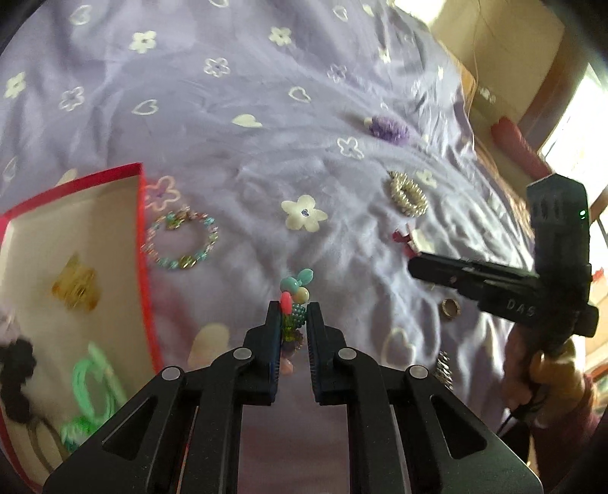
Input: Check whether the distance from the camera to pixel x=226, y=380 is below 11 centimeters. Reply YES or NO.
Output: YES
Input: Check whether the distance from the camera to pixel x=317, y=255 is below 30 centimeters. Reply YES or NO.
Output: YES
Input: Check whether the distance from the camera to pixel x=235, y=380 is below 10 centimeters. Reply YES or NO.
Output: YES
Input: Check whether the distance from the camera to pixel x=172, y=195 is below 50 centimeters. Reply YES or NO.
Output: YES
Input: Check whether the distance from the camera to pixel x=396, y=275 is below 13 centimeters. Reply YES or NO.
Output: NO
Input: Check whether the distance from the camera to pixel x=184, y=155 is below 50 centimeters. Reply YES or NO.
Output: YES
